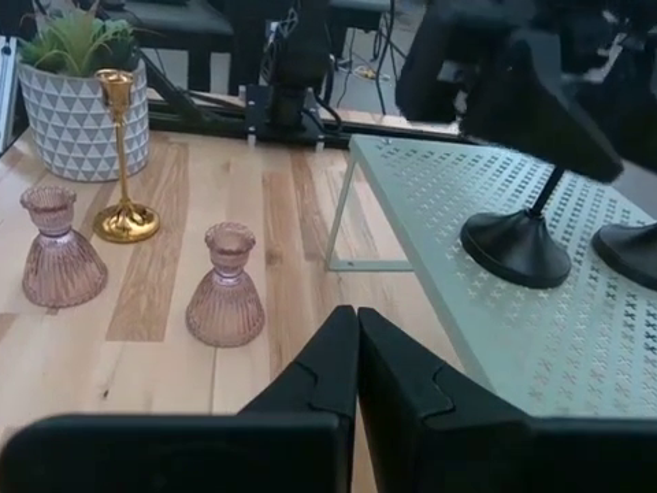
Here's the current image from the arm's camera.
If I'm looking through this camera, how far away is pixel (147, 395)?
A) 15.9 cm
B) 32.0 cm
B)

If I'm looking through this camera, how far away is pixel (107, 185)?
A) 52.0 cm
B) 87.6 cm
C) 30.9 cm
A)

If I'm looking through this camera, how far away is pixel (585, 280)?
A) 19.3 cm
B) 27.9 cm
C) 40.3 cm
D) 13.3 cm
B)

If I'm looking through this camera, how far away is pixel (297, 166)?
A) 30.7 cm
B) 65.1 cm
B)

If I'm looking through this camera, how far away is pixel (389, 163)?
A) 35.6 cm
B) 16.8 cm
A)

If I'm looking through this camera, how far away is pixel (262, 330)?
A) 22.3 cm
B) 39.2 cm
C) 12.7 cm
B)

